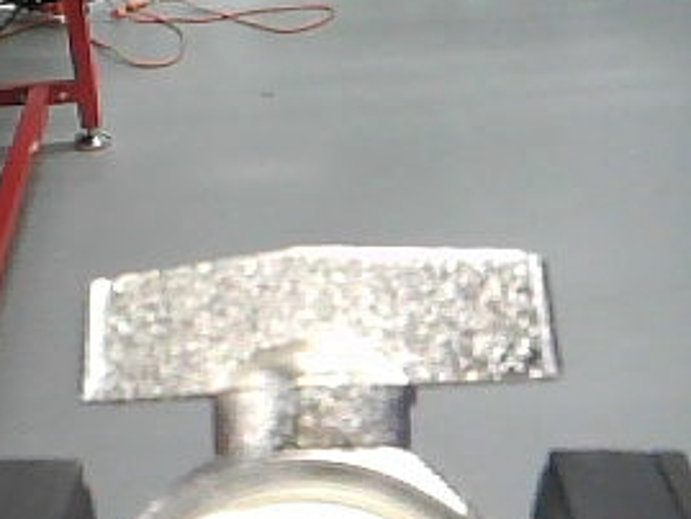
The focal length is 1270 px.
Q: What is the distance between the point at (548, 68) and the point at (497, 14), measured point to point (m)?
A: about 0.334 metres
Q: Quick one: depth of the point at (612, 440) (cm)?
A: about 177.8 centimetres
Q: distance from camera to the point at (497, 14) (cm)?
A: about 309.1 centimetres
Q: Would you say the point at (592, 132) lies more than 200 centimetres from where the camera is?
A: yep
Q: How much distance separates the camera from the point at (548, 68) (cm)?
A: about 281.8 centimetres
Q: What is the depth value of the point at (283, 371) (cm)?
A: about 14.1 centimetres
